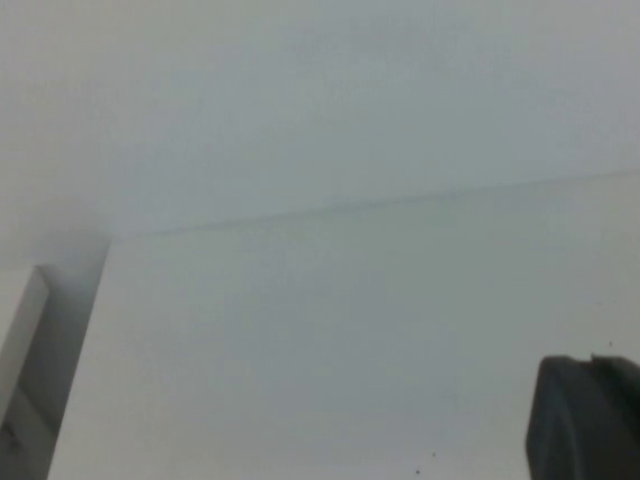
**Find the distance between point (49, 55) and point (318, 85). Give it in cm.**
19.4

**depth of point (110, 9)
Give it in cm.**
47.6

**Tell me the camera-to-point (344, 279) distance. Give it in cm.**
52.8

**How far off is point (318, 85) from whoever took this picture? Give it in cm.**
52.0

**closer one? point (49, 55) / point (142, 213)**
point (49, 55)

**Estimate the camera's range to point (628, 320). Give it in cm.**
44.8

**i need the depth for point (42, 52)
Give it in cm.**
49.4

